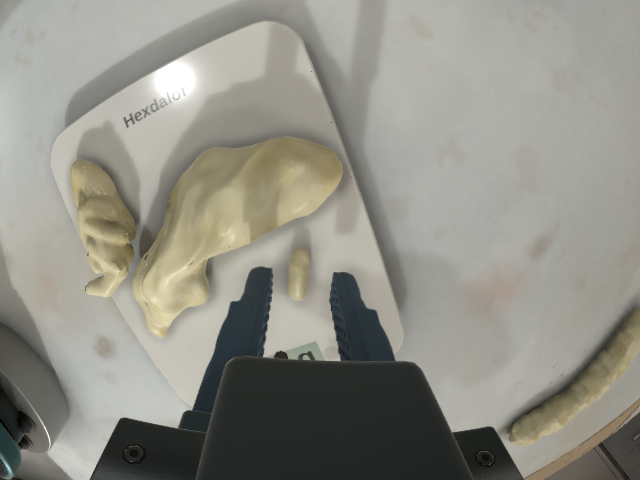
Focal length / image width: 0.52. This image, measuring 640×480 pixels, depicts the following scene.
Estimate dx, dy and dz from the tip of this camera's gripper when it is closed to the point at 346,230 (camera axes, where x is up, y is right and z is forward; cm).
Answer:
(2.8, 2.4, 1.3)

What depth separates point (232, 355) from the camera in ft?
0.306

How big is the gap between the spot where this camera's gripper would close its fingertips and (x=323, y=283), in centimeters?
2.5

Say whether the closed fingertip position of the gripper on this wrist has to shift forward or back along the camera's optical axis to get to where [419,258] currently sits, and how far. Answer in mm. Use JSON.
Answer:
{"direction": "forward", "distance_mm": 41}

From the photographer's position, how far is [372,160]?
0.612ft

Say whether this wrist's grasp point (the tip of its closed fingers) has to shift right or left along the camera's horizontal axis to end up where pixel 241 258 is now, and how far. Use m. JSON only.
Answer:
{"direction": "left", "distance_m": 0.035}

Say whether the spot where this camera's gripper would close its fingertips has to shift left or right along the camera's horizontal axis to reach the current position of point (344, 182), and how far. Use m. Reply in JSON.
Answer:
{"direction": "right", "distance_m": 0.022}

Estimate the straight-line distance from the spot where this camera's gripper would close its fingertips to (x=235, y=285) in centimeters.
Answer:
4.4

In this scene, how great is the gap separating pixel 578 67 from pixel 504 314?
20.2 centimetres

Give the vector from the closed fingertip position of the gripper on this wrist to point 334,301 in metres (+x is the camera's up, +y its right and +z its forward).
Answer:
(-0.005, 0.016, -0.019)

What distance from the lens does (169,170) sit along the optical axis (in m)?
0.163

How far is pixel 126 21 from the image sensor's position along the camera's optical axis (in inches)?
5.83

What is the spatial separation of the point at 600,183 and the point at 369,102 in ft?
0.671

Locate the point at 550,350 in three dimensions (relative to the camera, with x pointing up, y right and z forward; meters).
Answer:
(-0.104, 0.217, 0.248)

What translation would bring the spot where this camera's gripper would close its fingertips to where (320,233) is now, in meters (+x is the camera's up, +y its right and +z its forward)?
(0.026, 0.010, 0.013)

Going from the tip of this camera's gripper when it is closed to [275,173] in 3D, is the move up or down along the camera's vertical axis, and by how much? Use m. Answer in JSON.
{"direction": "up", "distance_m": 0.051}

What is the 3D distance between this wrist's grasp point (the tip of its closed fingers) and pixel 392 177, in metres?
0.083

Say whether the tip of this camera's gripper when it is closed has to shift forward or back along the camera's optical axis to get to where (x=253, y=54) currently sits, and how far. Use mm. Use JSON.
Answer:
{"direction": "back", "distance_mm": 19}

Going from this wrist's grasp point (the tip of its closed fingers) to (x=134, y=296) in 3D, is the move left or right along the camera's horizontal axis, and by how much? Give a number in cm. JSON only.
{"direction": "left", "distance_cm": 9.8}

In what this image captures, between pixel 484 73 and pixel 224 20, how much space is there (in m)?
0.160
